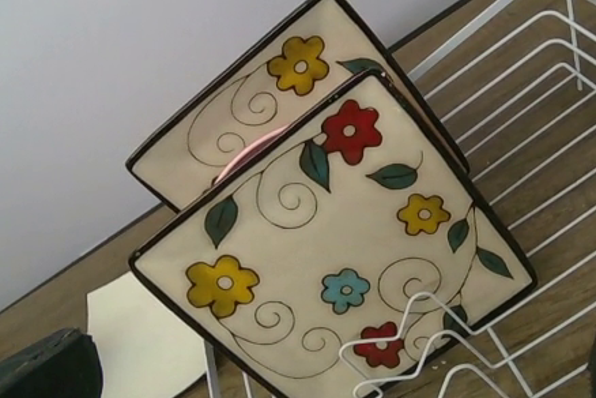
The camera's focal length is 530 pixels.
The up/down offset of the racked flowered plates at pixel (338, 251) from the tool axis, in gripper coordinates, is 13.6 centimeters down.
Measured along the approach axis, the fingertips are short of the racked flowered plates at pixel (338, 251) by 23.8 centimeters.
